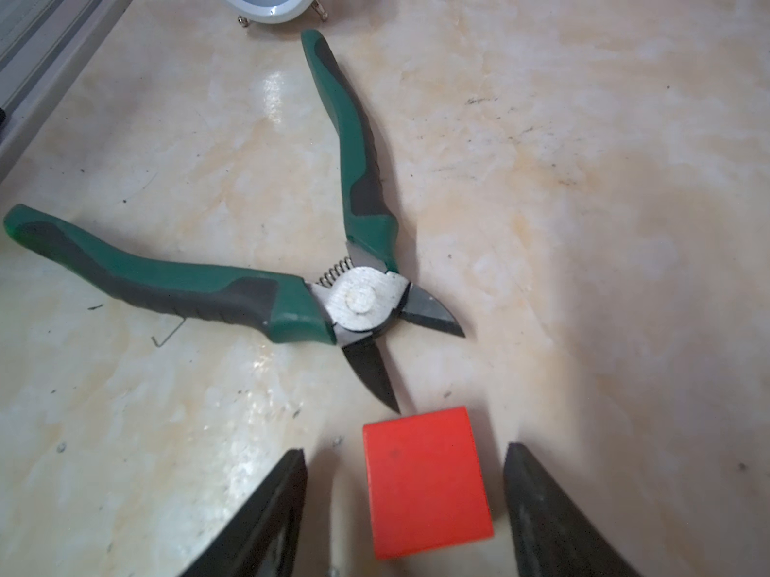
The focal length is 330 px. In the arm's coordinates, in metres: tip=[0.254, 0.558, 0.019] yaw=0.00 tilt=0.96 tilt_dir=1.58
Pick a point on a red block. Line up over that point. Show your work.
Red block: at (428, 500)
Going straight down, the gripper lands at: (396, 470)
Offset right in the image: about 0.008 m
Offset up in the image: about -0.007 m
Image right, in the arm's axes = (cos(yaw), sin(yaw)) = (cos(0.00), sin(0.00)) = (1.000, 0.000)
Image up, in the arm's axes = (-sin(yaw), cos(yaw)) = (0.000, 1.000)
Move = offset right * image right + offset up * image up = 0.008 * (1.000, 0.000) + (-0.007) * (0.000, 1.000) = (0.008, -0.007) m
Goal = tip + move = (0.254, 0.558) + (0.008, -0.007) = (0.262, 0.551) m
Distance to move = sqrt(0.008^2 + (-0.007)^2) = 0.011 m
Lined up before moving (within 0.02 m)? 0.011 < 0.02, so yes
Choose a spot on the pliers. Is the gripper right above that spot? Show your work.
Pliers: at (340, 310)
Going straight down, the gripper lands at: (396, 470)
Offset right in the image: about -0.018 m
Offset up in the image: about 0.043 m
Image right, in the arm's axes = (cos(yaw), sin(yaw)) = (cos(0.00), sin(0.00)) = (1.000, 0.000)
Image up, in the arm's axes = (-sin(yaw), cos(yaw)) = (0.000, 1.000)
Move = offset right * image right + offset up * image up = -0.018 * (1.000, 0.000) + 0.043 * (0.000, 1.000) = (-0.018, 0.043) m
Goal = tip + move = (0.254, 0.558) + (-0.018, 0.043) = (0.236, 0.601) m
Distance to move = sqrt((-0.018)^2 + 0.043^2) = 0.047 m
Lined up (within 0.02 m)? 0.047 >= 0.02, so no
